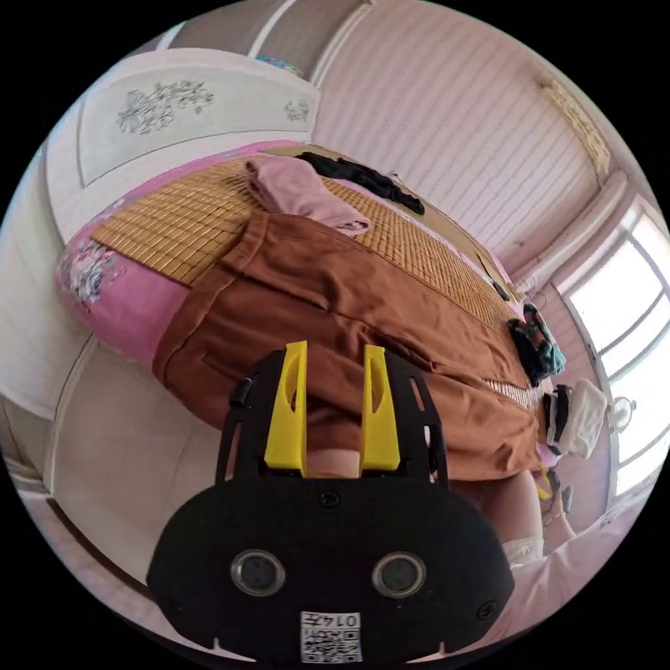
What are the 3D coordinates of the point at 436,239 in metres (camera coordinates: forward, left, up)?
(0.892, -0.528, 0.507)

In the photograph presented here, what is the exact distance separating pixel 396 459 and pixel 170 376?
10.27 inches

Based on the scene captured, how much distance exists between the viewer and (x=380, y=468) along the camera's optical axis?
58 millimetres

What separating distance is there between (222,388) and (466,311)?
0.727 m

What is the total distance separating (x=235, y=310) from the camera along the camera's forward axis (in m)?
0.256

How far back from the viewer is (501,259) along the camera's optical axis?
1735 millimetres

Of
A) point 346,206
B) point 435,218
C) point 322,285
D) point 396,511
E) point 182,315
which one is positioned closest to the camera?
point 396,511

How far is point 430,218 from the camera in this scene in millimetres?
1138

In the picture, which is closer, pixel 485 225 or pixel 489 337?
pixel 489 337

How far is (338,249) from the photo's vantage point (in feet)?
1.371

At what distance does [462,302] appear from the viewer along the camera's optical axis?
2.034ft

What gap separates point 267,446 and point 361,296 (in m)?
0.325

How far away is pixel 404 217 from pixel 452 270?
0.380 metres

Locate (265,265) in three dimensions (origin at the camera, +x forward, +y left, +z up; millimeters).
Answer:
(316, 118, 119)

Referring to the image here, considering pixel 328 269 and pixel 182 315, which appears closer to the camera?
pixel 182 315

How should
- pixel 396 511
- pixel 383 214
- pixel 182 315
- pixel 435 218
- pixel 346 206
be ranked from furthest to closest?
pixel 435 218 > pixel 383 214 > pixel 346 206 > pixel 182 315 > pixel 396 511

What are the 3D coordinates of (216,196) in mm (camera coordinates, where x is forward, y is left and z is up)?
(415, 328, 385)

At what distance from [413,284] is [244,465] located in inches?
21.88

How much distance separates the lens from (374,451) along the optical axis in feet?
0.204

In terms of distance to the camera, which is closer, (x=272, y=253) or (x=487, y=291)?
(x=272, y=253)

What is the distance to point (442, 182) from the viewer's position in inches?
54.82

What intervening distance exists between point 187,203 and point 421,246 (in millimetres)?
819

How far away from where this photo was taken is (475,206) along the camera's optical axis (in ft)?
4.714
